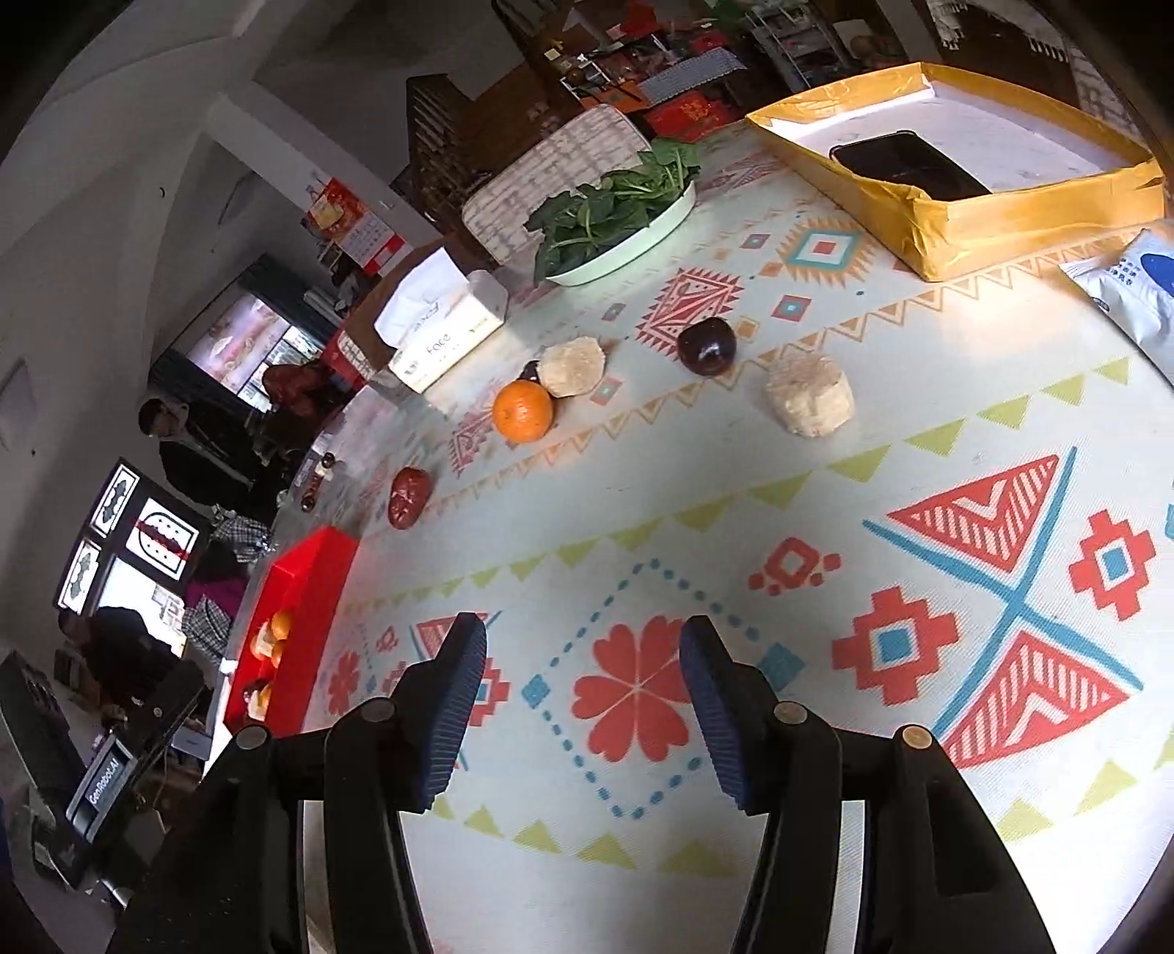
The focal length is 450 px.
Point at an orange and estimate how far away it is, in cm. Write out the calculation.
Position in the image: (523, 405)
Edges: (522, 380), (522, 442)
Size in pixels = 442 - 380 = 62 px
True size ~ 3.6 cm
Distance = focal length * true size / size in pixels = 450 * 3.6 / 62 = 26.1 cm
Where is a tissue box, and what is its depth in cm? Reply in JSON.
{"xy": [475, 316], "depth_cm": 43.0}
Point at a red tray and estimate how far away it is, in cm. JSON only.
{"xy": [307, 581], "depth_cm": 34.1}
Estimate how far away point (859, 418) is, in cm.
13.8
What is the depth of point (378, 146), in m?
2.787
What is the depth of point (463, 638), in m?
0.100
